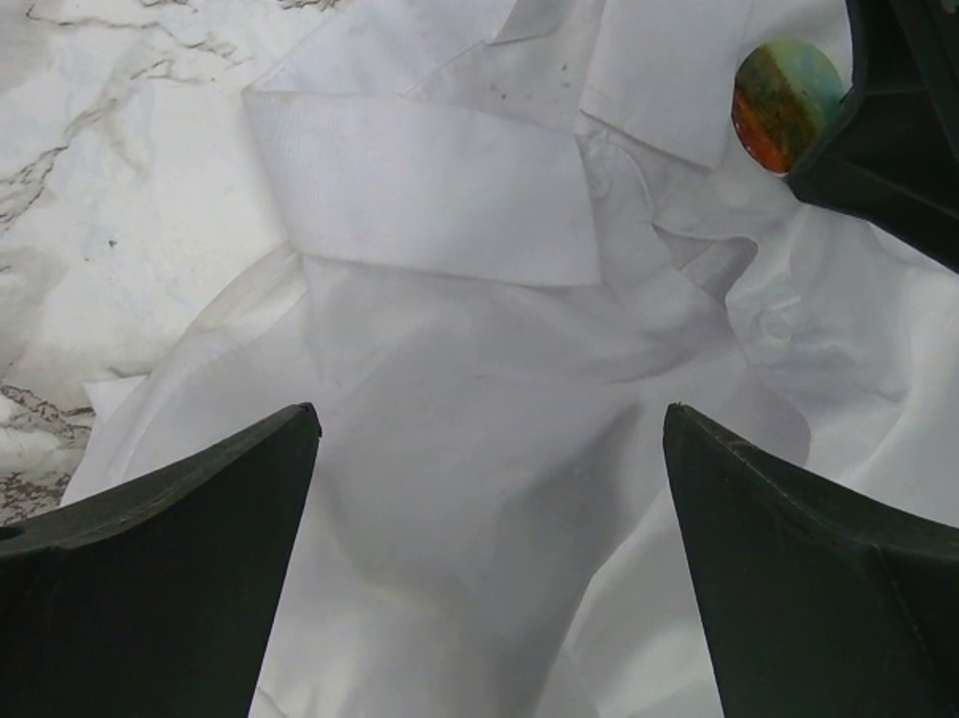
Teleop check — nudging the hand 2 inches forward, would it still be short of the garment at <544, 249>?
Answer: Yes.
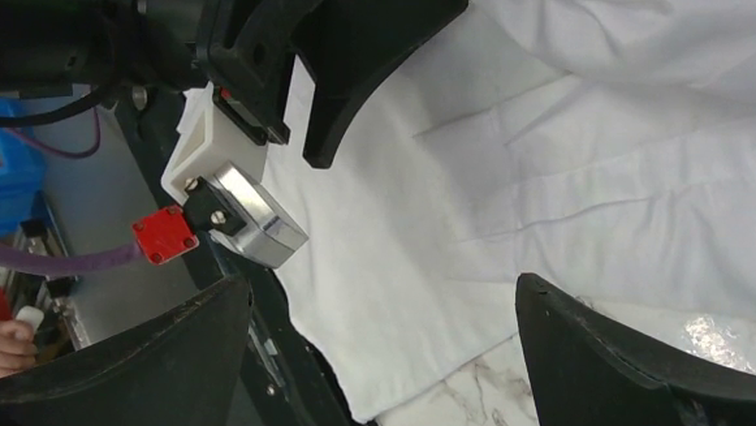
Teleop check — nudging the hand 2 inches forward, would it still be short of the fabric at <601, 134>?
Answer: Yes.
